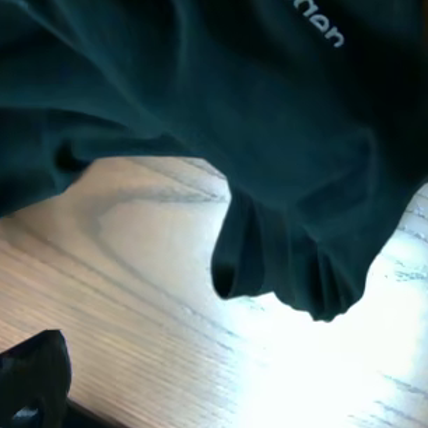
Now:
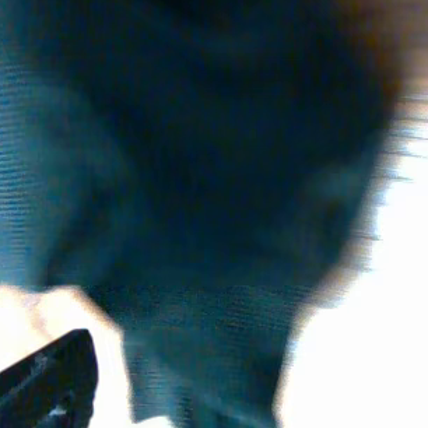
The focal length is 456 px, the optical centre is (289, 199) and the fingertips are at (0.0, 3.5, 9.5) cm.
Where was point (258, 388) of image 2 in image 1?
[359, 259]
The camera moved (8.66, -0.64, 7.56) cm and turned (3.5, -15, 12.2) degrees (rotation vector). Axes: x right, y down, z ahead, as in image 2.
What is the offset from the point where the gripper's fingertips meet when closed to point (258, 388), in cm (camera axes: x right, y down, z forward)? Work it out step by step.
In image 1: (359, 259)
Lens distortion: small
With the camera's turn undone = (359, 259) rotated by (-3.5, 15, -12.2) degrees = (506, 263)
Disparity in x = 506 − 258 = 248 px
Pixels from centre = 506 − 289 = 217 px
Depth = (focal length × move right − pixels from centre × move ahead) / disparity = (456 × 8.66 − 217 × 7.56) / 248 = (3948.96 − 1640.52) / 248 = 2308.44 / 248 = 9.3 cm
Right of the camera = (x − centre x) × depth / focal length = (258 − 289) × 9.3 / 456 = -0.6 cm
Down from the camera = (y − centre y) × depth / focal length = (388 − 199) × 9.3 / 456 = 3.9 cm
From the fingertips = (right, down, depth) − fingertips = (-0.6, 3.9, 9.3) − (0.0, 3.5, 9.5) = (-0.6, 0.4, -0.2) cm
Between the fingers? yes
